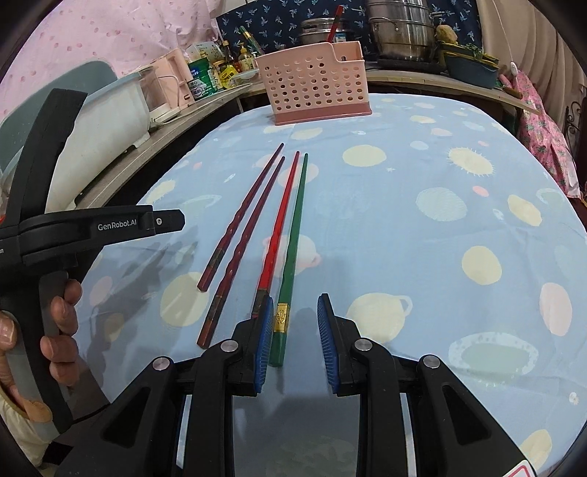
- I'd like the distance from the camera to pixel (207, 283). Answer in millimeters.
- 170 mm.
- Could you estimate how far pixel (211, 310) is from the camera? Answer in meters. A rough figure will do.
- 0.15 m.
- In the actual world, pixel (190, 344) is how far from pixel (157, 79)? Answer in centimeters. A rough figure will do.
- 80 cm.
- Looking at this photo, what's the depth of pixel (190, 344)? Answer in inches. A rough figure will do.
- 5 in.
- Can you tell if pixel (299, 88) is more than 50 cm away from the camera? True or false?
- False.
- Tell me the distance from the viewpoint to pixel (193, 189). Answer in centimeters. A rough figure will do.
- 29 cm.
